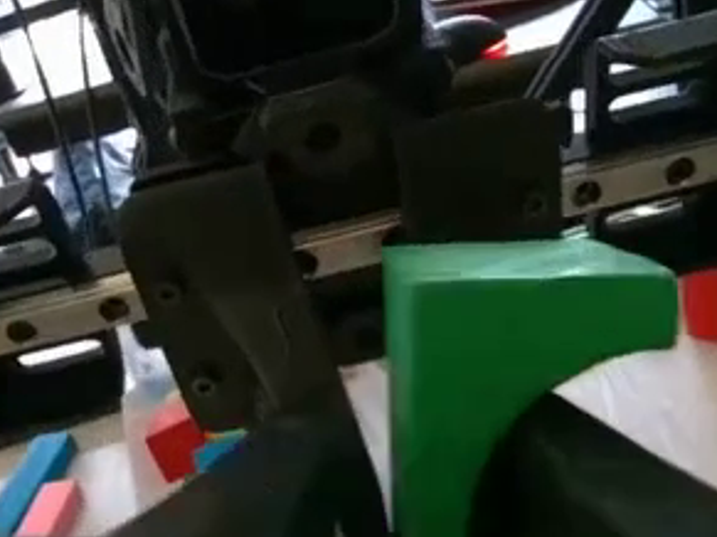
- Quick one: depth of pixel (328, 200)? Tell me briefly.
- Looks like 16.3cm.
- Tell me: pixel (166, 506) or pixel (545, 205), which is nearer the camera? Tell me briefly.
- Pixel (166, 506), it seems.
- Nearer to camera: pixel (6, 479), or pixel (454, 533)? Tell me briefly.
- Closer: pixel (454, 533)
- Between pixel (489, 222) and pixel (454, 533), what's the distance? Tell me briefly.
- Just about 6.8cm.
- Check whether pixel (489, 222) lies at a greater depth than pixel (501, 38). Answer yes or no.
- no
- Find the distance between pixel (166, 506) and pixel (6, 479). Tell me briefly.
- roughly 53.2cm
